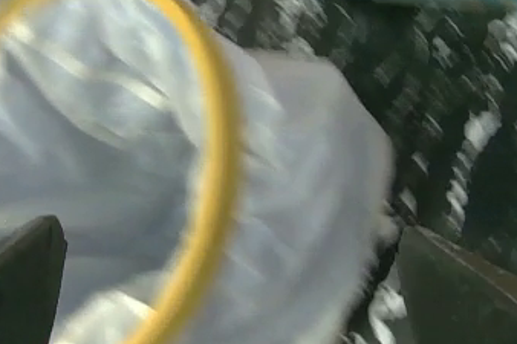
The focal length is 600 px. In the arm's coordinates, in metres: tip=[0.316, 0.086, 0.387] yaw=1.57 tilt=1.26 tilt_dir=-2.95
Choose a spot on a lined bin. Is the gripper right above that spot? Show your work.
Lined bin: at (222, 138)
Going straight down, the gripper lands at: (471, 326)
Offset right in the image ≈ -0.056 m
Offset up in the image ≈ 0.070 m
Image right, in the arm's axes = (cos(yaw), sin(yaw)) = (cos(1.57), sin(1.57)) = (0.001, 1.000)
Image up, in the arm's axes = (-sin(yaw), cos(yaw)) = (-1.000, 0.001)
Move = offset right × image right + offset up × image up = -0.056 × (0.001, 1.000) + 0.070 × (-1.000, 0.001) = (-0.070, -0.056) m
Goal = tip + move = (0.316, 0.086) + (-0.070, -0.056) = (0.246, 0.030) m
Length of the move = √((-0.070)² + (-0.056)²) = 0.090 m
Lined up (within 0.02 m)? 0.090 ≥ 0.02, so no
